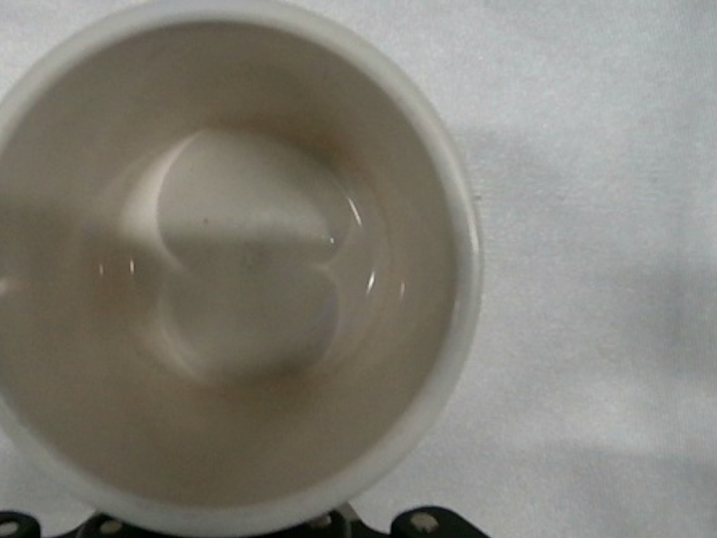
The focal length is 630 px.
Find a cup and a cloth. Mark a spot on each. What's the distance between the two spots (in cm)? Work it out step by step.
Cup: pixel (216, 242), depth: about 17.4 cm
Cloth: pixel (585, 8), depth: about 18.5 cm
Gap across the image: about 13.0 cm
Depth gap = 18.5 - 17.4 = 1.1 cm
Distance = sqrt(gap across the image^2 + depth gap^2) = sqrt(13.0^2 + 1.1^2) = 13.0 cm
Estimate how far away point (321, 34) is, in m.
0.149
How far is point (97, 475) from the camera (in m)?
0.114
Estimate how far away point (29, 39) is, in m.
0.200
